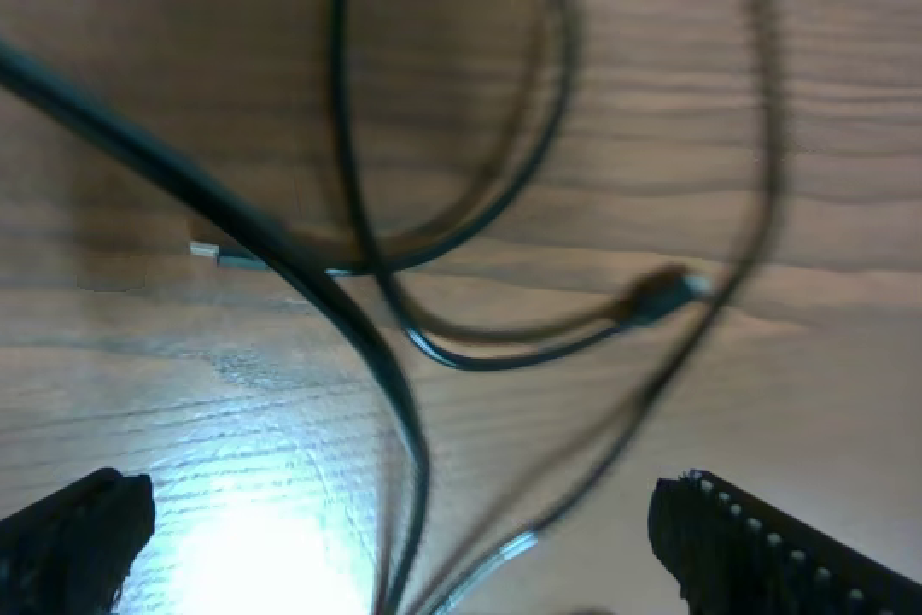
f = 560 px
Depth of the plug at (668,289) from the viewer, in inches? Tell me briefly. In camera coordinates, the plug at (668,289) has a depth of 7.2 inches.
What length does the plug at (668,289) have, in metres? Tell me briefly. A ruler laid along the plug at (668,289) would read about 0.031 metres.
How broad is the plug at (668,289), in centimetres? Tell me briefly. To grasp the plug at (668,289), the gripper must open about 1.5 centimetres.
